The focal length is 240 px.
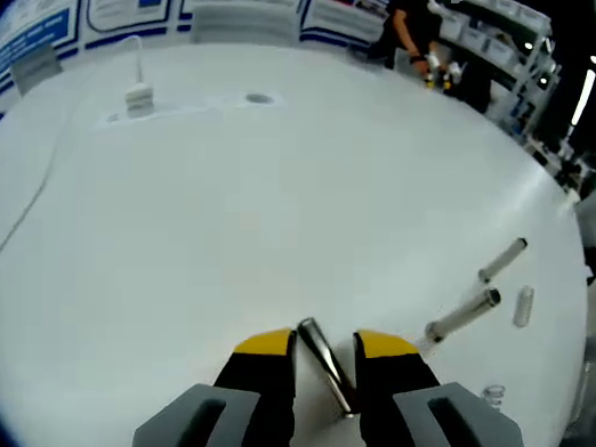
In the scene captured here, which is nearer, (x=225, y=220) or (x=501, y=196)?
(x=225, y=220)

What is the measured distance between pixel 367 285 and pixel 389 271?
2.4cm

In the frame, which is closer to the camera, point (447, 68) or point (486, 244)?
point (486, 244)

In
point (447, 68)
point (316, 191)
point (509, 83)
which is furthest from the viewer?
point (509, 83)

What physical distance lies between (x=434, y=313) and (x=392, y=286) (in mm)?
39

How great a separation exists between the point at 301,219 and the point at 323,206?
0.025 metres

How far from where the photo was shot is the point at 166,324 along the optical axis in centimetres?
11.1

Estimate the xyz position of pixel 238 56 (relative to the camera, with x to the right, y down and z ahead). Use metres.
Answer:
(-0.167, -0.431, 0.509)

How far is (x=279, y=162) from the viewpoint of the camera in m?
0.224

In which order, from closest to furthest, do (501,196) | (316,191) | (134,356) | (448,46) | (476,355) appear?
(134,356) < (476,355) < (316,191) < (501,196) < (448,46)

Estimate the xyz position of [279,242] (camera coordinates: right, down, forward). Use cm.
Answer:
(-1.3, 1.3, 16.4)

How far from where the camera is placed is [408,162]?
288 mm

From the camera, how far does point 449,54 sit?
2.158 meters

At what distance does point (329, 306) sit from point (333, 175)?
0.132 metres

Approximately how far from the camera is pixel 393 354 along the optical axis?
7.8 cm

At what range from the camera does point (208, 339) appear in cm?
11.2

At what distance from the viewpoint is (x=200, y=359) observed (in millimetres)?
104

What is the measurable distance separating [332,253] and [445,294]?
0.098 m

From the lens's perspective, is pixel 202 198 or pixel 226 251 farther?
pixel 202 198

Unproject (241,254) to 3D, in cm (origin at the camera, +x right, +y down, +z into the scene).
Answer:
(-3.6, 2.0, 15.1)

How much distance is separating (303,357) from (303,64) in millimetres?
675

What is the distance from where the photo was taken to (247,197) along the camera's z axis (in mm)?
185

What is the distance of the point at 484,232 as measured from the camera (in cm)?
22.8
